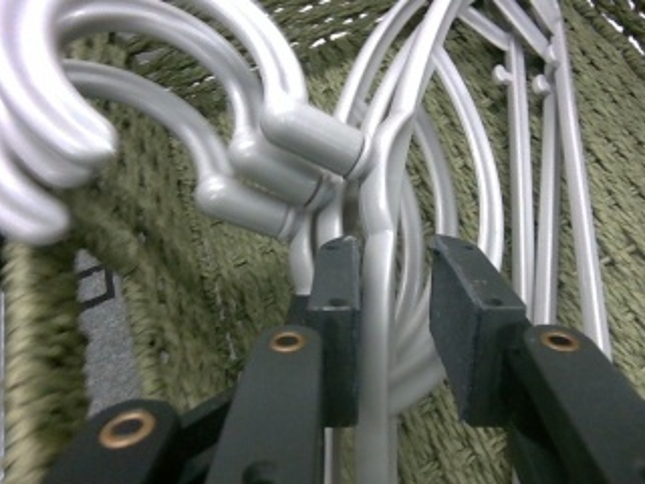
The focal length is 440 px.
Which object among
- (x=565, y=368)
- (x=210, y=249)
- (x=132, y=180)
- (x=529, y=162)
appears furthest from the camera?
(x=210, y=249)

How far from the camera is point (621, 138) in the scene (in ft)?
0.658

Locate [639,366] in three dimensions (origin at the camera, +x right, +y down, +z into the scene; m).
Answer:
(0.125, 0.049, 0.160)

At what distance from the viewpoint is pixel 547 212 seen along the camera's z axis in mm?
192

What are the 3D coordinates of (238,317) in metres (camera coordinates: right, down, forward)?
(-0.037, 0.034, 0.202)

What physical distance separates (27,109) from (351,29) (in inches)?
8.08

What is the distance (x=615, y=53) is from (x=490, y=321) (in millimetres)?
228

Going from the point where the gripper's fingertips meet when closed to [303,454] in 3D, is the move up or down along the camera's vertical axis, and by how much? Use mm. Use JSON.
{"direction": "down", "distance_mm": 16}

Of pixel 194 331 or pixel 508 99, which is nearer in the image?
pixel 194 331

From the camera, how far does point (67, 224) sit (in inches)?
3.99

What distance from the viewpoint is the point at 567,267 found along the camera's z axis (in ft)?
0.603

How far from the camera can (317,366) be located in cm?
6.5

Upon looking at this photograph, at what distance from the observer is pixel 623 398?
5.5 cm

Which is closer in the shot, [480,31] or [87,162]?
[87,162]

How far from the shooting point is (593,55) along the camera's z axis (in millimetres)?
224

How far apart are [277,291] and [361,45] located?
0.156 meters

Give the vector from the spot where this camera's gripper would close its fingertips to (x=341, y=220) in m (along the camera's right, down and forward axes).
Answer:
(-0.014, -0.013, 0.004)

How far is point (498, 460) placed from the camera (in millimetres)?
160

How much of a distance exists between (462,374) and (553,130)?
0.175 m

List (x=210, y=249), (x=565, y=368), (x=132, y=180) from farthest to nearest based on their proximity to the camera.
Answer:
(x=210, y=249)
(x=132, y=180)
(x=565, y=368)

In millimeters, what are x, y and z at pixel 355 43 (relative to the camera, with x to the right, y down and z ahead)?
(20, -118, 259)

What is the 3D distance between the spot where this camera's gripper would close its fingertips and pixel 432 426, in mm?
92

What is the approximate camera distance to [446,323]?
0.301ft

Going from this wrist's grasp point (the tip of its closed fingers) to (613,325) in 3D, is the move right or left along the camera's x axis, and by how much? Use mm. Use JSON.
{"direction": "right", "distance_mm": 100}

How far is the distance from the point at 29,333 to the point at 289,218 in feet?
0.189

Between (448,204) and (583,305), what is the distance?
7.0cm

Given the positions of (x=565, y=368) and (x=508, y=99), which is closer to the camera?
(x=565, y=368)
